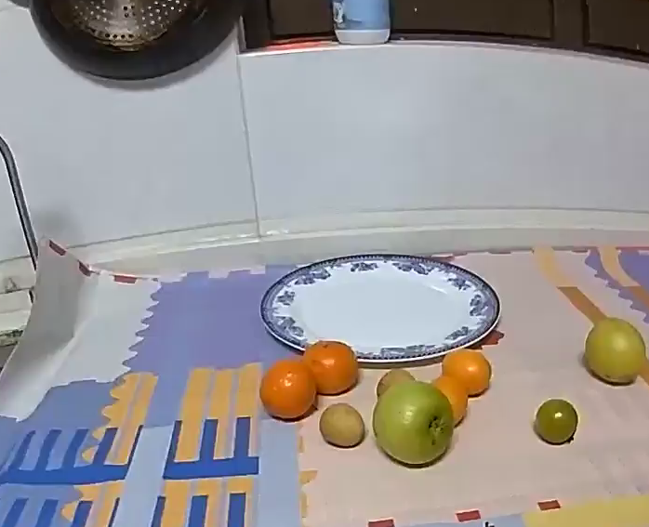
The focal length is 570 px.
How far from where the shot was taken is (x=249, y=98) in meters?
0.58

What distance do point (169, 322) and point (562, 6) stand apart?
593 millimetres

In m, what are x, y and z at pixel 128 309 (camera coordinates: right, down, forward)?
(-0.207, 0.044, 0.582)

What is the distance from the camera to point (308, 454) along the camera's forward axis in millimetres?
346

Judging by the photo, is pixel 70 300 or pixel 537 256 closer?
pixel 70 300

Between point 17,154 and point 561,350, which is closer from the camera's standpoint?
point 561,350

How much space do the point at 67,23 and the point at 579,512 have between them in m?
0.59

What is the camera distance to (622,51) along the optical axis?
63.7 cm

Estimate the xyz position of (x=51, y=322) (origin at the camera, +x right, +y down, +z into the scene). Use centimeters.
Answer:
(-26.7, 4.7, 51.7)

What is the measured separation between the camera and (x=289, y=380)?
0.37 m

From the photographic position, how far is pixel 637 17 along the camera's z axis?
2.033ft

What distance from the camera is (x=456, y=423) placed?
36.0cm

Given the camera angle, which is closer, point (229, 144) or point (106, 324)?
point (106, 324)

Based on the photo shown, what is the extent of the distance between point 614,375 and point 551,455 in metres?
0.11

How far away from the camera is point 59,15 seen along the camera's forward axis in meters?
0.49

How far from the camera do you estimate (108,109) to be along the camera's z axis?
56.9cm

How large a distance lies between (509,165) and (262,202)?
10.95 inches

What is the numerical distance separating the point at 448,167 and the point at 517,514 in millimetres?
415

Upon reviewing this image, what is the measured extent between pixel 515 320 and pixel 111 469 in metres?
0.37

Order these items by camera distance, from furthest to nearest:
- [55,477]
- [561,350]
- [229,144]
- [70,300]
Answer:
[229,144]
[70,300]
[561,350]
[55,477]

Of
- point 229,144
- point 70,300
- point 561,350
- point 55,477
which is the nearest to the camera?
point 55,477

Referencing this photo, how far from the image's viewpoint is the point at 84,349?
1.665 feet

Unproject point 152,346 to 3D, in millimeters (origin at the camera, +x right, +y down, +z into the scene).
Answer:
(-157, 72, 500)
